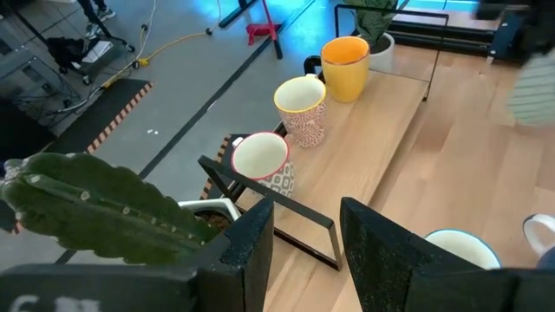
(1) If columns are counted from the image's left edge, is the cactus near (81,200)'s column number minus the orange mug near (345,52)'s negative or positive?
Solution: negative
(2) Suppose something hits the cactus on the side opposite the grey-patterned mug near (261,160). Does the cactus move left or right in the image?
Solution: right
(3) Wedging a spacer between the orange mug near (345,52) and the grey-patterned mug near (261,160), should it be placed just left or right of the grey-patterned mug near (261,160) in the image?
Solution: right
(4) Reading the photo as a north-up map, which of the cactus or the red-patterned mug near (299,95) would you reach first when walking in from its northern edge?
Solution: the red-patterned mug
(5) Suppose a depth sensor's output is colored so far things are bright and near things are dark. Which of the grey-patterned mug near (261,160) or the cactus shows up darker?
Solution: the cactus
